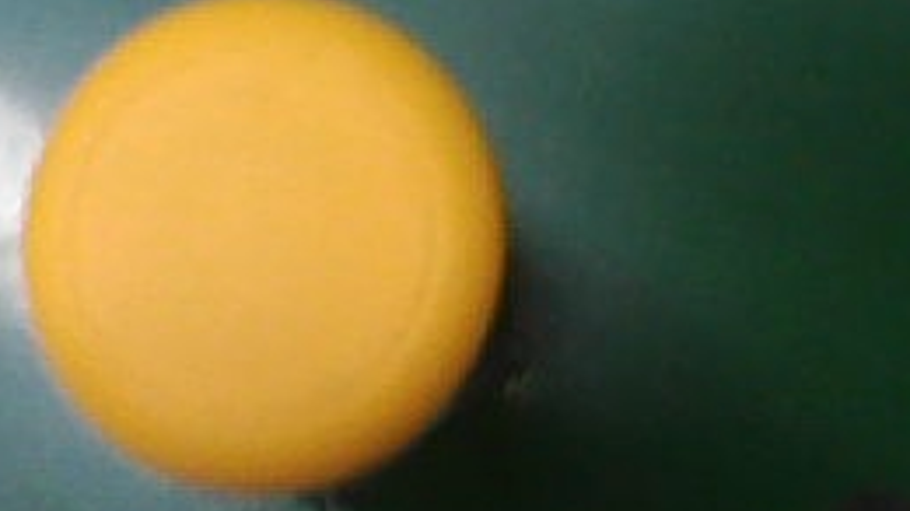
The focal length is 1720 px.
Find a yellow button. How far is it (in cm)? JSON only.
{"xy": [264, 204], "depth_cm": 13.1}
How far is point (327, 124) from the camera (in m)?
0.131
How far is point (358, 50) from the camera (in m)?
0.134
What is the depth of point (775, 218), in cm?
20.1
